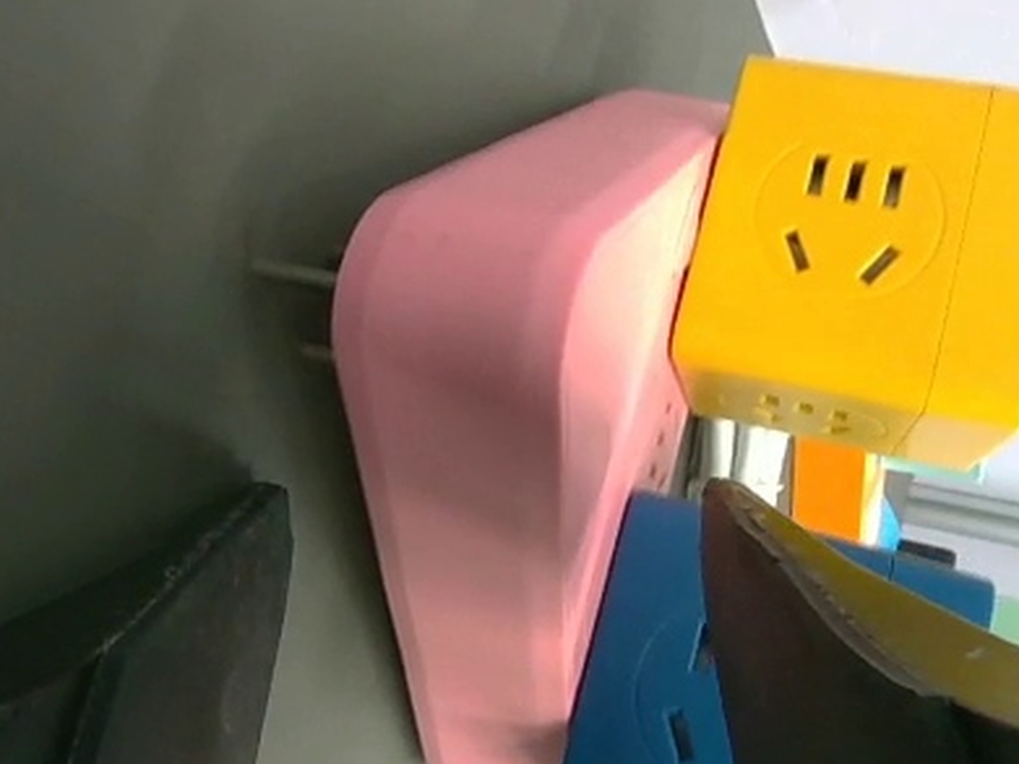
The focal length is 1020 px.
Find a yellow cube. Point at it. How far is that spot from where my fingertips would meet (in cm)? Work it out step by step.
Where the fingertips would meet: pixel (488, 506), depth ≈ 14.9 cm
Yellow cube: pixel (882, 254), depth ≈ 16.0 cm
Forward = object depth − fingertip depth = 16.0 − 14.9 = 1.1 cm
Right of the fingertips ≈ 6.2 cm
Down from the fingertips ≈ -3.8 cm
Total distance = √(forward² + right² + down²) = √(1.1² + 6.2² + (-3.8)²) = 7.4 cm
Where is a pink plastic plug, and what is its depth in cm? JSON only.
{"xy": [506, 293], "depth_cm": 11.8}
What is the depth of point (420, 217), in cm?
12.5
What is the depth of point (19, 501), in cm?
11.6
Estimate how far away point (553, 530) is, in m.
0.14
